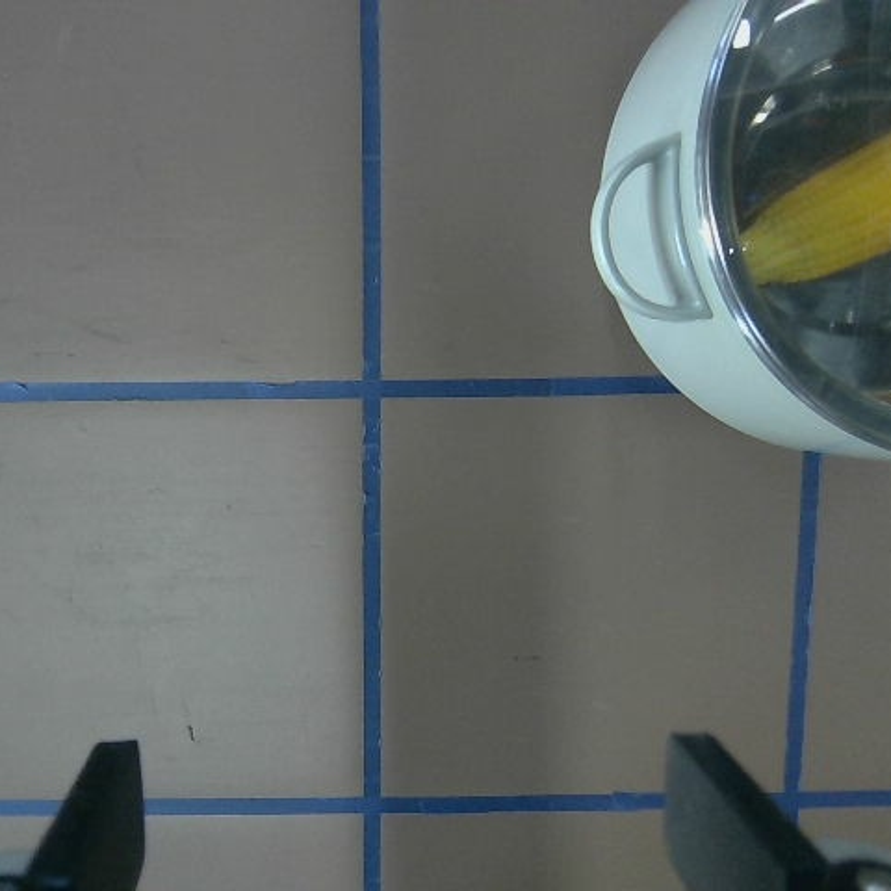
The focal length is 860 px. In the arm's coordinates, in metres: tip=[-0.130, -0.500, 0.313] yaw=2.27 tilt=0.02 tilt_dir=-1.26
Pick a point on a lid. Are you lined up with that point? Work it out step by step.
Lid: pixel (810, 121)
Where the gripper would land: (361, 496)
Offset right in the picture ~ 0.213 m
Offset up in the picture ~ 0.185 m
Picture right, in the arm's axes = (cos(yaw), sin(yaw)) = (cos(2.27), sin(2.27)) = (-0.644, 0.765)
Picture up, in the arm's axes = (-sin(yaw), cos(yaw)) = (-0.765, -0.644)
Move = offset right * picture right + offset up * picture up = 0.213 * (-0.644, 0.765) + 0.185 * (-0.765, -0.644) = (-0.279, 0.044) m
Target = tip + move = (-0.130, -0.500) + (-0.279, 0.044) = (-0.409, -0.456) m
Distance to move = sqrt((-0.279)**2 + 0.044**2) = 0.282 m
Lined up (within 0.02 m)? 0.282 >= 0.02, so no
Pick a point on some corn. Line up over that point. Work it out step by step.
Corn: pixel (851, 214)
Where the gripper would land: (361, 496)
Offset right in the picture ~ 0.208 m
Offset up in the picture ~ 0.134 m
Picture right, in the arm's axes = (cos(yaw), sin(yaw)) = (cos(2.27), sin(2.27)) = (-0.644, 0.765)
Picture up, in the arm's axes = (-sin(yaw), cos(yaw)) = (-0.765, -0.644)
Move = offset right * picture right + offset up * picture up = 0.208 * (-0.644, 0.765) + 0.134 * (-0.765, -0.644) = (-0.236, 0.073) m
Target = tip + move = (-0.130, -0.500) + (-0.236, 0.073) = (-0.366, -0.427) m
Distance to move = sqrt((-0.236)**2 + 0.073**2) = 0.247 m
Lined up before moving (within 0.02 m)? 0.247 >= 0.02, so no
